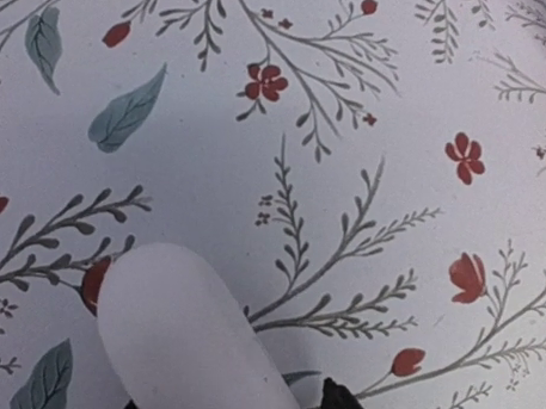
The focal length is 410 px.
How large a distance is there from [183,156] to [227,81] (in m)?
0.027

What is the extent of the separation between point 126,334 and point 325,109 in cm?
8.4

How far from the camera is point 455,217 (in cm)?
12.1

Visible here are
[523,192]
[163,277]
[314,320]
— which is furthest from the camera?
[523,192]

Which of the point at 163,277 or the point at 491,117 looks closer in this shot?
the point at 163,277

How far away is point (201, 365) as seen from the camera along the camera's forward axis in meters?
0.077

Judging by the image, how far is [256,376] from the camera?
0.269 ft

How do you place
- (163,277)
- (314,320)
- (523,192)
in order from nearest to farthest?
(163,277), (314,320), (523,192)

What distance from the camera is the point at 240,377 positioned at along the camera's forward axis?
80 millimetres

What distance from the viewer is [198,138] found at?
111 millimetres

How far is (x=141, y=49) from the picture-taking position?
0.372 feet

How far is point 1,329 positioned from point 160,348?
0.054m

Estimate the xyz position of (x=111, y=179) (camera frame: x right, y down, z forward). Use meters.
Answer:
(-0.044, -0.007, 0.104)

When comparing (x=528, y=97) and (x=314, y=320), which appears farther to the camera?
(x=528, y=97)

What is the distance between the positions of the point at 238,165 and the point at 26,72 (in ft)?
0.240

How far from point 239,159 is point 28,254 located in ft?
0.212

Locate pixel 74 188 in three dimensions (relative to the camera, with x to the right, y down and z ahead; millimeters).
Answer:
(-54, -4, 102)

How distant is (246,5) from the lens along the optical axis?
12.3 cm

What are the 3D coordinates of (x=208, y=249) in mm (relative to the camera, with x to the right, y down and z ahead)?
(-17, 12, 106)

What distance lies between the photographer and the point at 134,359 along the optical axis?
7.5 centimetres

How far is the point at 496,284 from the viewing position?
0.390ft

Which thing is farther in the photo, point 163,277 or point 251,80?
point 251,80

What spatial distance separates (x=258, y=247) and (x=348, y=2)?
91 millimetres
